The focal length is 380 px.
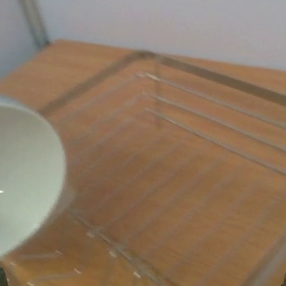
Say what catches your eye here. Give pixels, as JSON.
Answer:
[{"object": "rack", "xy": [251, 100]}]

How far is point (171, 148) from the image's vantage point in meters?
0.527

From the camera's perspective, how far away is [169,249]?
1.326 ft

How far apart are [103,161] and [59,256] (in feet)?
0.503

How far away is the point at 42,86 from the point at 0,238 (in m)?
0.505

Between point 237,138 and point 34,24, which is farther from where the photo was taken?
point 34,24

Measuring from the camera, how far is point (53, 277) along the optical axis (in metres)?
0.399

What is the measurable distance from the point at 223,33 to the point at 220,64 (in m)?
0.055

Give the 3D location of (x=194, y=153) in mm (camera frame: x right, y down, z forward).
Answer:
(69, 15, 512)

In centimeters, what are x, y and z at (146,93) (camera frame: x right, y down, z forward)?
(0.7, -8.2, 63.9)

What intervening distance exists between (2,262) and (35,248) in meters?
0.038

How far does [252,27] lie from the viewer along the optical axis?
61.1 centimetres

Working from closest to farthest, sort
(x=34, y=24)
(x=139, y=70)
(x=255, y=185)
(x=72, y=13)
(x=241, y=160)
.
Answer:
(x=255, y=185), (x=241, y=160), (x=139, y=70), (x=72, y=13), (x=34, y=24)

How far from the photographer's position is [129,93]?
65.2cm

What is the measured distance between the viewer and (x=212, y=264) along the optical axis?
1.255ft

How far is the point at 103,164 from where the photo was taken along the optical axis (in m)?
0.524

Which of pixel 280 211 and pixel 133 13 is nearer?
pixel 280 211

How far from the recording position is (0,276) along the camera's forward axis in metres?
0.086
